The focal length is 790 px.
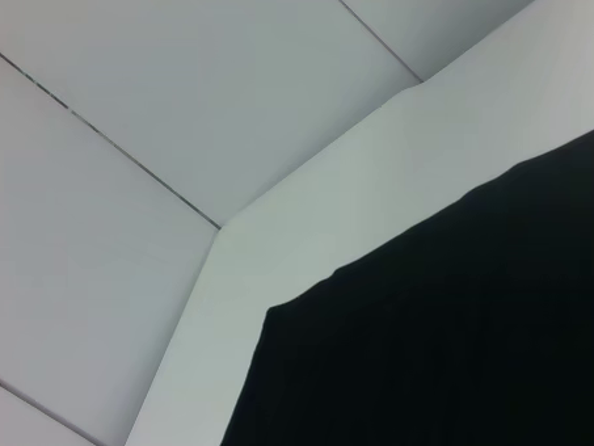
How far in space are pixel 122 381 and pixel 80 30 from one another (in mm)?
482

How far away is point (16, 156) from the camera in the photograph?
43.88 inches

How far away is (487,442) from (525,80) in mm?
403

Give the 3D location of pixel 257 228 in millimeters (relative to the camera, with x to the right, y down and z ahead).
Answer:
(-57, 8, 1139)

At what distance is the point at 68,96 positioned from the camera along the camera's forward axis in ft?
3.823

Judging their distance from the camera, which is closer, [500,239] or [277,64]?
[500,239]

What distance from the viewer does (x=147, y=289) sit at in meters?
1.174

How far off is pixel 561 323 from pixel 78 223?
797 millimetres

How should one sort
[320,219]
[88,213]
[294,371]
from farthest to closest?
[88,213] > [320,219] > [294,371]

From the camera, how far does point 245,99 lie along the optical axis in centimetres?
110.8

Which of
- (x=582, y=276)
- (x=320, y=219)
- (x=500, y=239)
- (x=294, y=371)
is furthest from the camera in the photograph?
(x=320, y=219)

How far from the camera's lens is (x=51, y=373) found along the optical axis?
3.384ft

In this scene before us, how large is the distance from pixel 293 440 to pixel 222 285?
45.3 centimetres

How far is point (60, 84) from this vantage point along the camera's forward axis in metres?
1.152

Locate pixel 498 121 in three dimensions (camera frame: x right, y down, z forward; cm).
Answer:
(18.9, -9.5, 76.3)

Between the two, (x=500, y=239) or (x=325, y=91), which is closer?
(x=500, y=239)

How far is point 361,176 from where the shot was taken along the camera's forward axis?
94.8 cm

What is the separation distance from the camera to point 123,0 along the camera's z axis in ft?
3.390

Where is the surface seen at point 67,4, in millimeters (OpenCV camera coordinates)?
(-302, -287, 1052)

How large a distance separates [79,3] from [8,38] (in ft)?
0.445

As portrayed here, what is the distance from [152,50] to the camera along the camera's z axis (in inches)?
42.52

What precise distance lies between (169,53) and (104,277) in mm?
331

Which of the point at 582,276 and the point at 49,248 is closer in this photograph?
the point at 582,276
